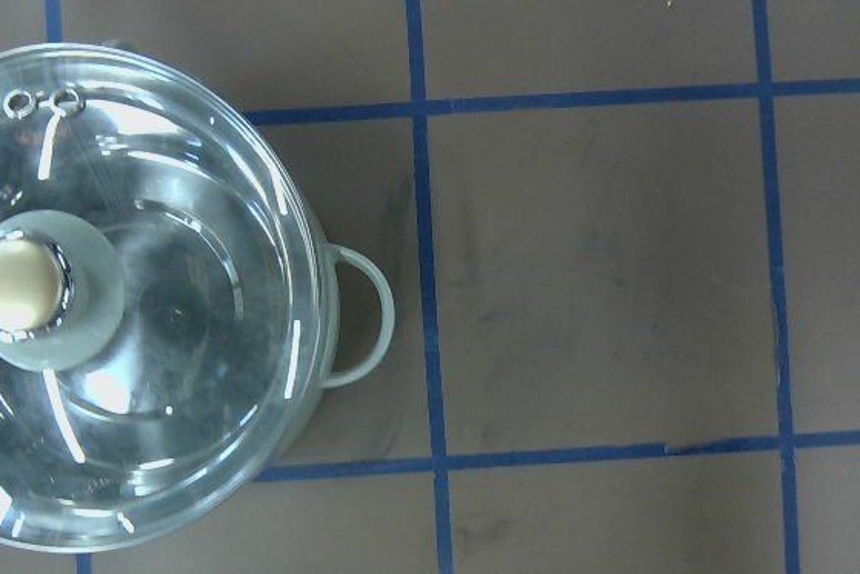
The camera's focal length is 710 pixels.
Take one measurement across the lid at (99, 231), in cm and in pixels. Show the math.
Physical size ≈ 24.3 cm
Opposite edges: (99, 48), (99, 548)
Size in pixels = 548 - 48 = 500 px
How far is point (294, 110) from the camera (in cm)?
47.4
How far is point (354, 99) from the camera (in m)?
0.47
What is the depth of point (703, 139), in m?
0.48
